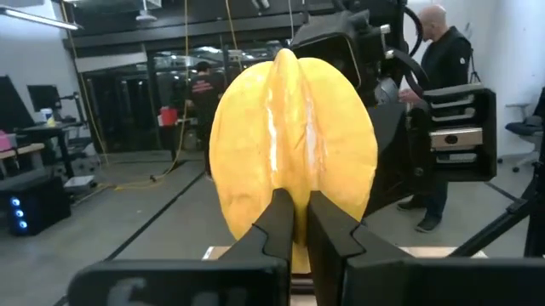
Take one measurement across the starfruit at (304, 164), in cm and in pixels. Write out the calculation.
Actual size: about 7.5 cm
Opposite edges: (216, 112), (367, 201)
Size in pixels = sqrt((367 - 216)^2 + (201 - 112)^2) = 175 px
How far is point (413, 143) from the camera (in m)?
0.168
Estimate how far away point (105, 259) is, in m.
2.212
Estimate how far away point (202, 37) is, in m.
4.574
